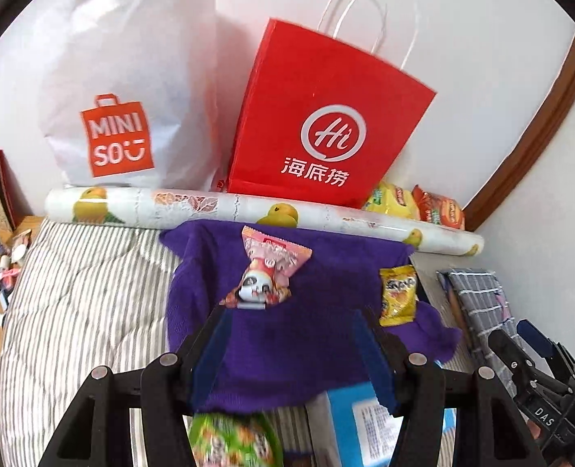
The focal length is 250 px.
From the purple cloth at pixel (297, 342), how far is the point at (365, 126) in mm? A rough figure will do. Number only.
276
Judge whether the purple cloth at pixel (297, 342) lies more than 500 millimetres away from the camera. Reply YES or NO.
NO
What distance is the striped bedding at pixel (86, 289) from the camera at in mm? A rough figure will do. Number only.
213
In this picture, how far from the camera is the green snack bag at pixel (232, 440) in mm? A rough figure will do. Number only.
138
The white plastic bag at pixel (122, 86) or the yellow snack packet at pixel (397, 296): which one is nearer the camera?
white plastic bag
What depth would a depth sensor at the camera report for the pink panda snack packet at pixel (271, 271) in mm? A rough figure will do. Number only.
253
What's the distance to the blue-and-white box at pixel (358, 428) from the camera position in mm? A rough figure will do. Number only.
156
